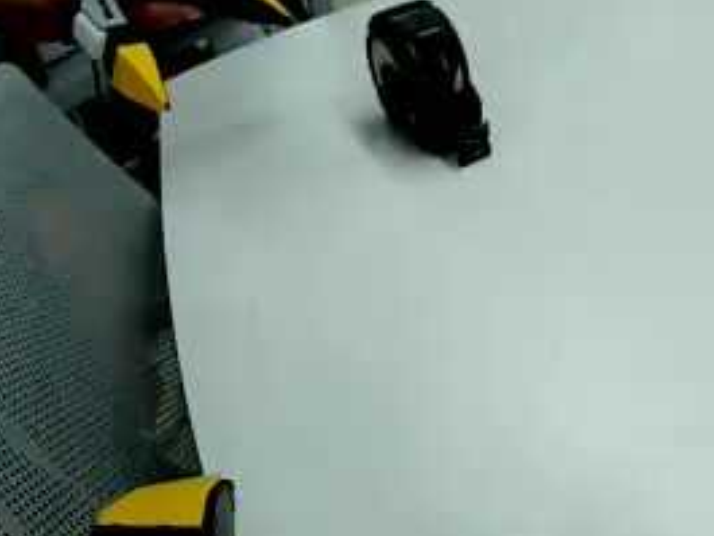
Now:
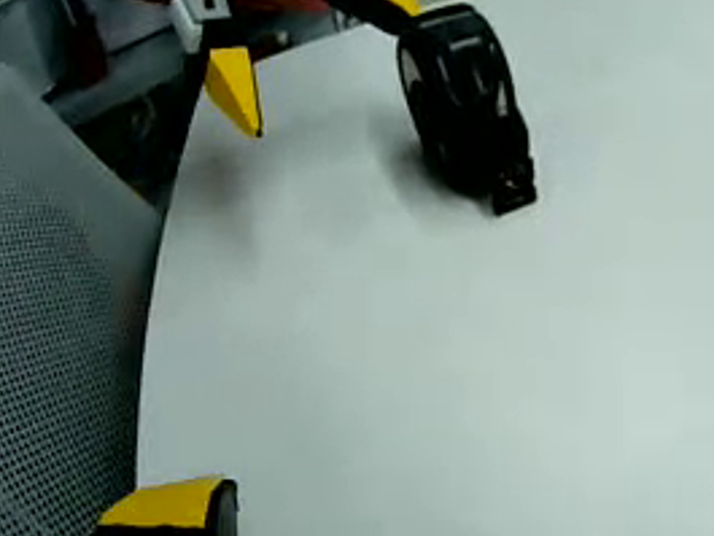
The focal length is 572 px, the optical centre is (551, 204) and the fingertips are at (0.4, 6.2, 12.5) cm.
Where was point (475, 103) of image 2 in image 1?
[440, 79]
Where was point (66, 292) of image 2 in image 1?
[84, 261]
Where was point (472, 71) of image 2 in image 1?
[438, 53]
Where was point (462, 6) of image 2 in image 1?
[421, 2]
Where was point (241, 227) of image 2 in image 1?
[232, 201]
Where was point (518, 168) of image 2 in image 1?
[475, 129]
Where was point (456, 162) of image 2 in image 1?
[424, 128]
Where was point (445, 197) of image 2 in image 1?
[415, 157]
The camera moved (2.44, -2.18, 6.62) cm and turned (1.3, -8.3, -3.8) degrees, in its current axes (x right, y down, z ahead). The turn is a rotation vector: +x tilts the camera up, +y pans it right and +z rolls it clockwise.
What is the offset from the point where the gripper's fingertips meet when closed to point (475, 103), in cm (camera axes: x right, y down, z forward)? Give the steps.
In image 1: (440, 79)
Lens distortion: small
With the camera's turn undone = (440, 79) rotated by (-1.3, 8.3, 3.8) degrees = (532, 90)
Shift in x = 532 - 475 = 57 px
Pixels from centre = 532 - 551 = -19 px
Depth = (focal length * move right - pixels from centre * move ahead) / shift = (572 * 2.44 - (-19) * 6.62) / 57 = (1395.68 - (-125.78)) / 57 = 1521.46 / 57 = 26.7 cm
Right of the camera = (x - centre x) * depth / focal length = (475 - 551) * 26.7 / 572 = -3.5 cm
Down from the camera = (y - centre y) * depth / focal length = (103 - 204) * 26.7 / 572 = -4.7 cm
From the fingertips = (right, down, depth) - fingertips = (-3.5, -4.7, 26.7) - (0.4, 6.2, 12.5) = (-3.9, -10.9, 14.2) cm
If I closed now, would that point be between the fingertips? no
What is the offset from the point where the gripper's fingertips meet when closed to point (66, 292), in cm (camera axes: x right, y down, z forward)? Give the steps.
In image 1: (84, 261)
Lens distortion: too large to triangulate
Depth ≈ 21.3 cm
Right of the camera ≈ -25.1 cm
Down from the camera ≈ 4.5 cm
From the fingertips = (right, down, depth) - fingertips = (-25.1, 4.5, 21.3) - (0.4, 6.2, 12.5) = (-25.5, -1.7, 8.8) cm
If I closed now, would that point be between the fingertips? no
